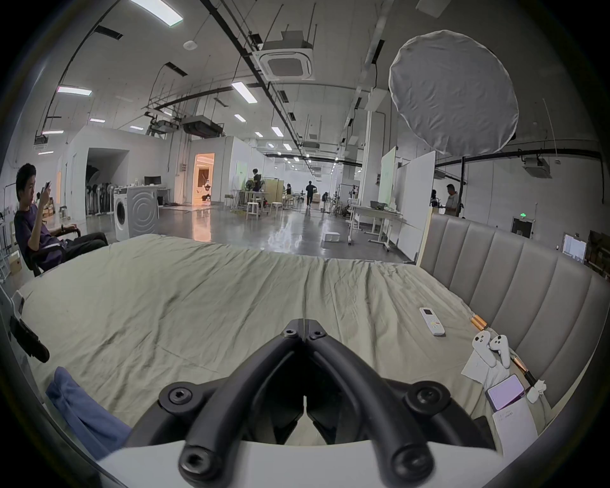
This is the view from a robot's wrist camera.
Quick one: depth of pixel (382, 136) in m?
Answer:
Approx. 5.0 m
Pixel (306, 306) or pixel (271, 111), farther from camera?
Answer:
Pixel (271, 111)
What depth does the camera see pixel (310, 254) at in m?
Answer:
Approx. 2.6 m
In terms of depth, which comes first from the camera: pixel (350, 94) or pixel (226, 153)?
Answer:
Pixel (350, 94)
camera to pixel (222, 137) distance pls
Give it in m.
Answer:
Approx. 6.0 m
